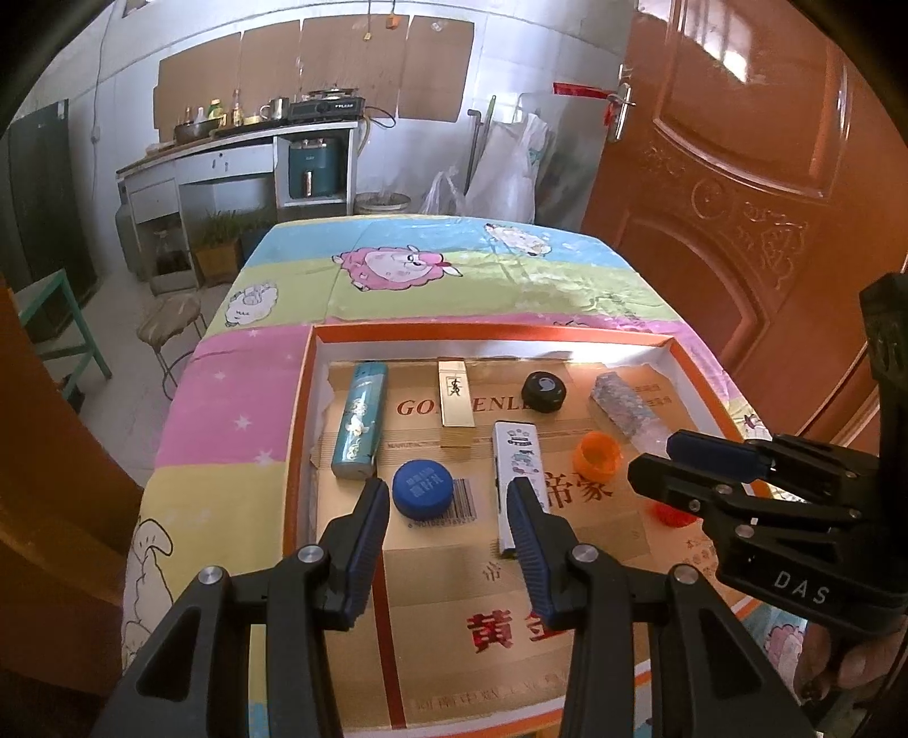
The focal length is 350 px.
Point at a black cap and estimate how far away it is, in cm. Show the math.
Position in the image: (543, 391)
Edges: (523, 384), (564, 399)
Span in pixels = sqrt((564 - 523)^2 + (399 - 384)^2) = 44 px
Actual span ≈ 2.9 cm
Distance from the camera = focal length * actual span / span in pixels = 350 * 2.9 / 44 = 23.1 cm
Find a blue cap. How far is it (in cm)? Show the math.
Position in the image: (423, 489)
Edges: (423, 459), (423, 521)
Span in pixels = 521 - 459 = 62 px
Actual span ≈ 3.1 cm
Distance from the camera = focal length * actual span / span in pixels = 350 * 3.1 / 62 = 17.5 cm
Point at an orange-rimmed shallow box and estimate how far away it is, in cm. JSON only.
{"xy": [304, 399], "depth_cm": 17.9}
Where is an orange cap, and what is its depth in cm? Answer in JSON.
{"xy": [597, 455], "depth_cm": 19.5}
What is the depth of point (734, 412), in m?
0.268
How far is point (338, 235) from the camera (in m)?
0.395
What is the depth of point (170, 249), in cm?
123.4
